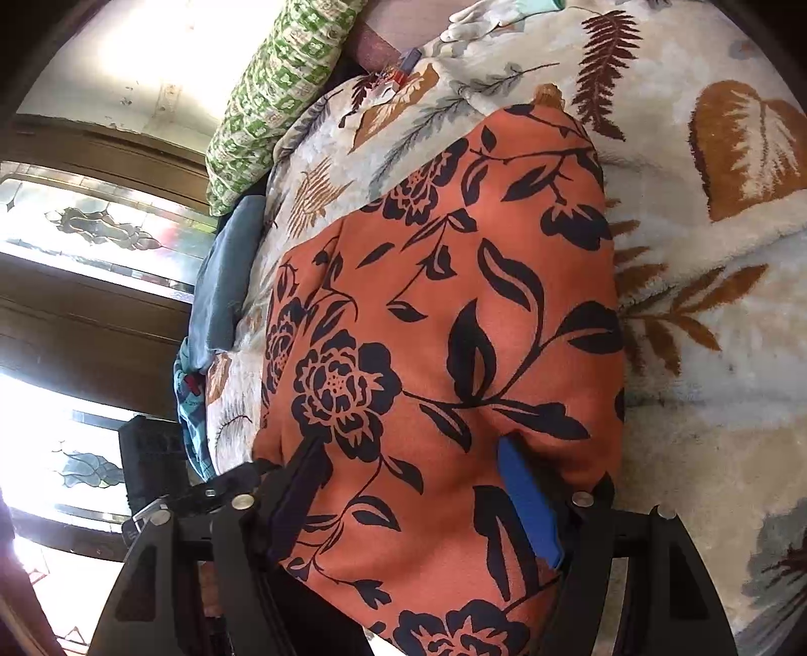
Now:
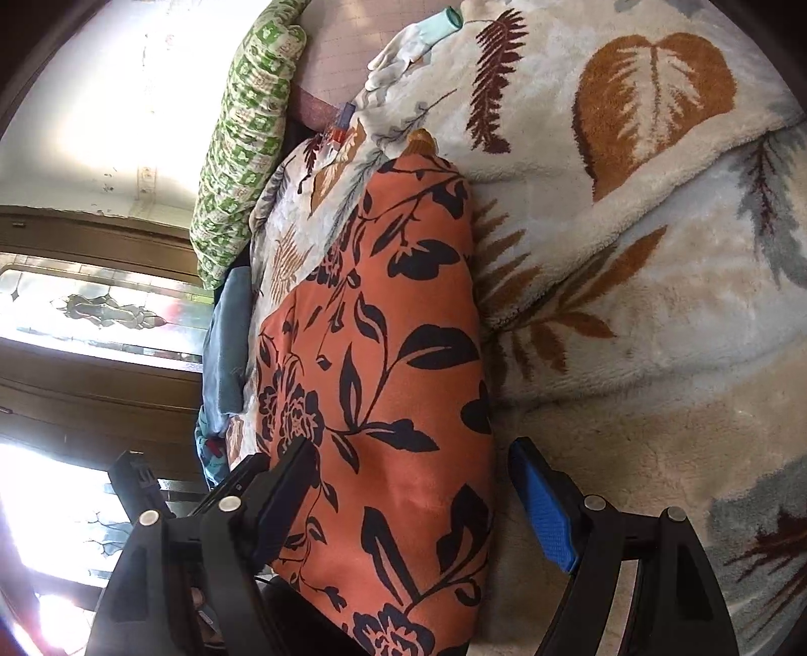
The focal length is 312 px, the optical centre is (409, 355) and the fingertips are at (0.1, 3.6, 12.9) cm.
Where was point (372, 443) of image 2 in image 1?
[500, 421]
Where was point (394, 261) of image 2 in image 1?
[549, 217]
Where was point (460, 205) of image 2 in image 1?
[601, 178]
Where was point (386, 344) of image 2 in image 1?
[542, 314]
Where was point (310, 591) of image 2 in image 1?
[327, 583]
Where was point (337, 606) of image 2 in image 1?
[373, 602]
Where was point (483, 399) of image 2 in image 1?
[625, 392]
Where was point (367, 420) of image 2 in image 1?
[500, 396]
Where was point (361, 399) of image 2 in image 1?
[495, 371]
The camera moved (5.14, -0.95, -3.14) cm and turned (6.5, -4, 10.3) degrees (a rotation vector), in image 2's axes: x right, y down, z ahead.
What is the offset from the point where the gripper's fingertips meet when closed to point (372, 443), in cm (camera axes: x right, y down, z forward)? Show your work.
In image 1: (500, 421)
Lens distortion: small
Without the rotation = (500, 421) rotated by (-6.5, 4, -10.3) degrees = (541, 440)
Disparity in x = 541 − 372 = 169 px
Pixels from centre = 541 − 409 = 132 px
Depth = (focal length × move right − pixels from centre × move ahead) ÷ disparity = (312 × 5.14 − 132 × (-3.14)) ÷ 169 = (1603.68 − (-414.48)) ÷ 169 = 2018.16 ÷ 169 = 11.9 cm
Right of the camera = (x − centre x) × depth ÷ focal length = (372 − 409) × 11.9 ÷ 312 = -1.4 cm
Down from the camera = (y − centre y) × depth ÷ focal length = (443 − 355) × 11.9 ÷ 312 = 3.4 cm
Offset = (right, down, depth) − fingertips = (-1.4, 3.4, 11.9) − (0.1, 3.6, 12.9) = (-1.5, -0.2, -1.0) cm
If I closed now, would that point be between the fingertips? yes
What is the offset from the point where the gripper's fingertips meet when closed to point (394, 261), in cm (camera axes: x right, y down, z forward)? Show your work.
In image 1: (549, 217)
Lens distortion: too large to triangulate
Depth by eye ≈ 12.8 cm
Right of the camera ≈ -0.7 cm
Down from the camera ≈ -4.0 cm
Offset = (right, down, depth) − fingertips = (-0.7, -4.0, 12.8) − (0.1, 3.6, 12.9) = (-0.8, -7.6, -0.1) cm
If I closed now, would that point be between the fingertips? no
